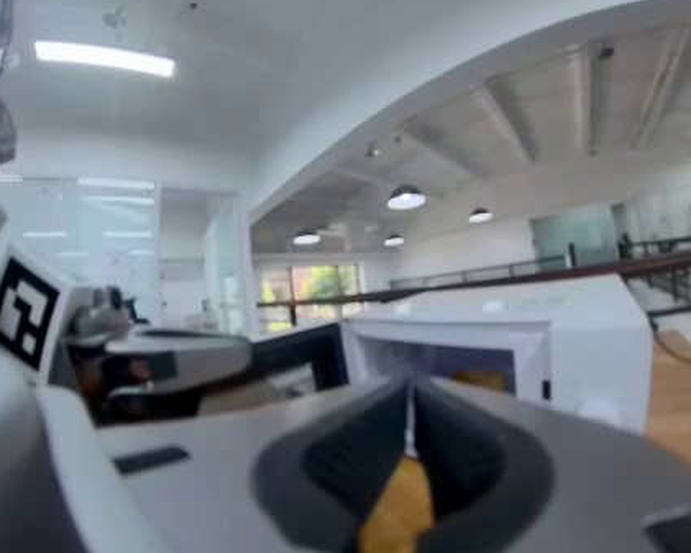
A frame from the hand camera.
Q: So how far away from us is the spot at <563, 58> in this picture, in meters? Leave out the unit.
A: 1.66
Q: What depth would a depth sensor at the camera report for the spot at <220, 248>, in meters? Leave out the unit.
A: 3.49
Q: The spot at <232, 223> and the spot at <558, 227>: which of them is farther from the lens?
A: spot at <558, 227>
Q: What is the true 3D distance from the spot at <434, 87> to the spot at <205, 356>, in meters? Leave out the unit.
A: 1.61
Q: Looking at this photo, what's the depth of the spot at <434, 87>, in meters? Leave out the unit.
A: 1.13
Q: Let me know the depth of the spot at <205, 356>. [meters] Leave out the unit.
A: 0.16
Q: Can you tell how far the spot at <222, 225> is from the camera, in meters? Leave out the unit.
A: 3.41
